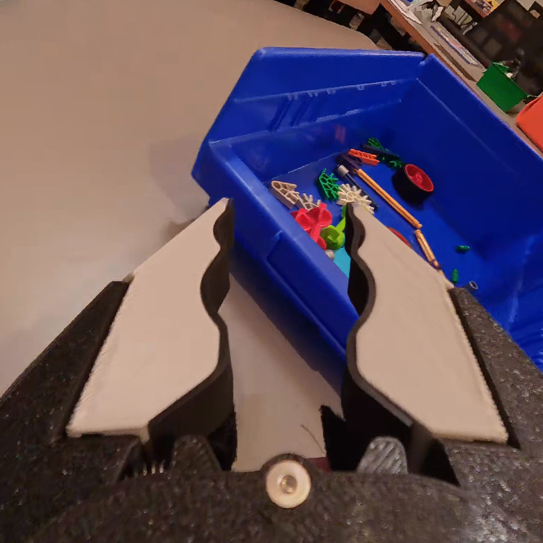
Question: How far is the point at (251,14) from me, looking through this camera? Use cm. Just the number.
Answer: 44.8

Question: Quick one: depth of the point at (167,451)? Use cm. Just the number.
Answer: 7.0

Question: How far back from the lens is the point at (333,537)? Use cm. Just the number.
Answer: 4.9

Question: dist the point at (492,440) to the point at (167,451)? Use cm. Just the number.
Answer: 5.5

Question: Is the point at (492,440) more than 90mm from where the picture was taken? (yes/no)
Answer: No.

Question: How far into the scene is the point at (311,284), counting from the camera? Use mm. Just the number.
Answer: 191

